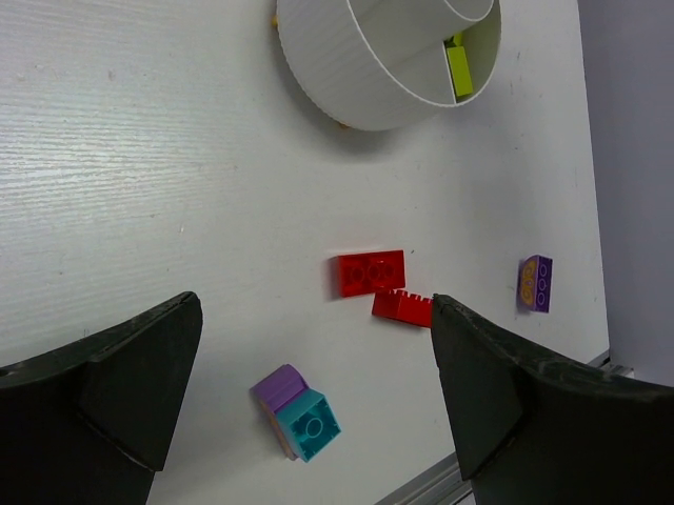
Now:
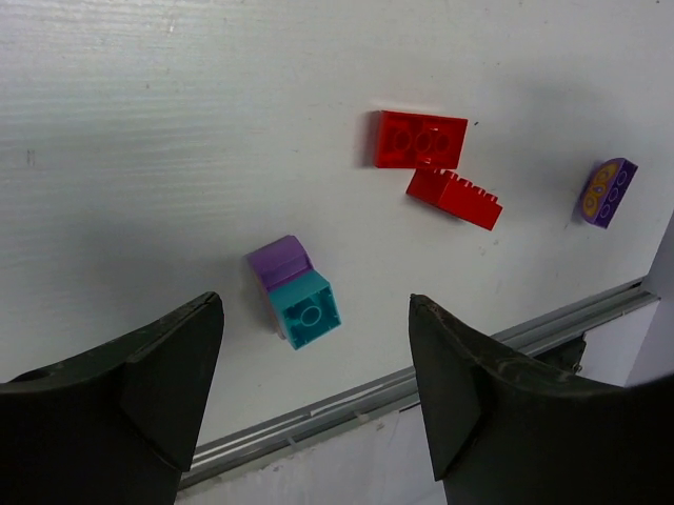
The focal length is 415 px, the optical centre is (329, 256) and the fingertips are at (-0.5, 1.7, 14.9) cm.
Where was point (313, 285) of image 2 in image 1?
[311, 400]
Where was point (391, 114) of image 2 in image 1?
[344, 257]
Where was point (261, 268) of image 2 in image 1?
[267, 396]
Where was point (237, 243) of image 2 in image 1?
[245, 378]
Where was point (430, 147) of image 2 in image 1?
[380, 275]
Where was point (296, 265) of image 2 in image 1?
[294, 387]
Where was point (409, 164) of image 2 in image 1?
[367, 290]
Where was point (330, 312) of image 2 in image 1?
[330, 422]
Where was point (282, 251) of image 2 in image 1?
[282, 378]
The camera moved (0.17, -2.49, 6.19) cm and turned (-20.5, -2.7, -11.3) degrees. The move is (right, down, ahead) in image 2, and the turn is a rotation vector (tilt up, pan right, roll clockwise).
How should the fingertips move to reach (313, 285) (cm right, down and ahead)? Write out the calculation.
In image 1: (311, 400)
Lens distortion: small
Corrected for the turn = (311, 400) rotated by (20.5, 2.7, 11.3) degrees = (319, 243)
Shift in y = 243 − 285 = -42 px
Pixels from centre = 243 − 256 = -13 px
Depth = (focal length × move down − pixels from centre × move ahead) ÷ shift = (415 × (-2.49) − (-13) × 6.19) ÷ (-42) = (-1033.35 − (-80.47)) ÷ (-42) = -952.88 ÷ (-42) = 22.7 cm
Right of the camera = (x − centre x) × depth ÷ focal length = (313 − 329) × 22.7 ÷ 415 = -0.9 cm
Down from the camera = (y − centre y) × depth ÷ focal length = (285 − 256) × 22.7 ÷ 415 = 1.6 cm
Offset = (right, down, depth) − fingertips = (-0.9, 1.6, 22.7) − (-0.5, 1.7, 14.9) = (-0.4, -0.1, 7.8) cm
Between the fingers? no
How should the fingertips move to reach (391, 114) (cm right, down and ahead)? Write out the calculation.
In image 1: (344, 257)
Lens distortion: small
Corrected for the turn = (344, 257) rotated by (20.5, 2.7, 11.3) degrees = (380, 108)
Shift in x = 380 − 391 = -11 px
Pixels from centre = 380 − 329 = 51 px
Depth = (focal length × move right − pixels from centre × move ahead) ÷ shift = (415 × 0.17 − 51 × 6.19) ÷ (-11) = (70.55 − 315.69) ÷ (-11) = -245.14 ÷ (-11) = 22.3 cm
Right of the camera = (x − centre x) × depth ÷ focal length = (391 − 329) × 22.3 ÷ 415 = 3.3 cm
Down from the camera = (y − centre y) × depth ÷ focal length = (114 − 256) × 22.3 ÷ 415 = -7.6 cm
Offset = (right, down, depth) − fingertips = (3.3, -7.6, 22.3) − (-0.5, 1.7, 14.9) = (3.8, -9.3, 7.4) cm
Between the fingers? no
